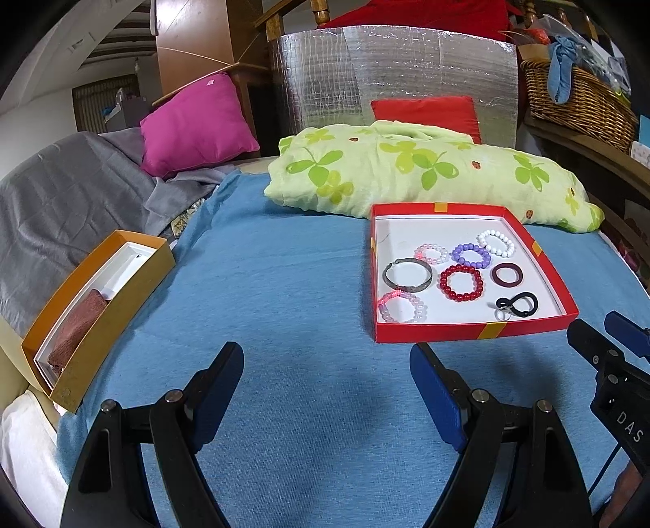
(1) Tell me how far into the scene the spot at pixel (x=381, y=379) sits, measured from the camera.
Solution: 21.5cm
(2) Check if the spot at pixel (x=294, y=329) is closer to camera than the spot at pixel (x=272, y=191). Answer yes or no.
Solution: Yes
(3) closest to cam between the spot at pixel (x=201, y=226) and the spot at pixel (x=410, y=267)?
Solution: The spot at pixel (x=410, y=267)
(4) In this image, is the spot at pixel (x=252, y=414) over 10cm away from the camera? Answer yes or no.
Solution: Yes
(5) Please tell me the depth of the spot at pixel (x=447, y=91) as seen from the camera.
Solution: 68.6cm
